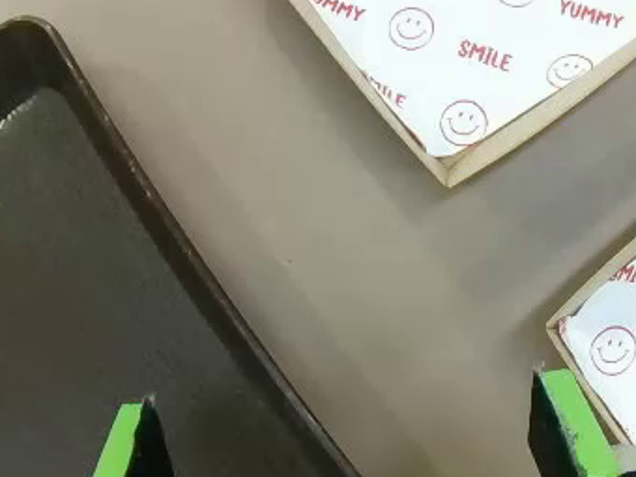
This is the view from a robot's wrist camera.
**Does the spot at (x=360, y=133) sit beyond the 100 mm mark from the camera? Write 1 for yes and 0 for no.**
1

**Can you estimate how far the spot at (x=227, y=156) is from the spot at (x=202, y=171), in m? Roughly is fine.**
about 0.01 m

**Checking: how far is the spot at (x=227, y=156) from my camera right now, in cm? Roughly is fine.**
about 26 cm

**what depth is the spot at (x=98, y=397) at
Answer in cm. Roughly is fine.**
about 25 cm

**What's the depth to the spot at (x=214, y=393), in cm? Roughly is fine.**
about 25 cm

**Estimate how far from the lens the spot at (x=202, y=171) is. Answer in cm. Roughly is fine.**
about 27 cm

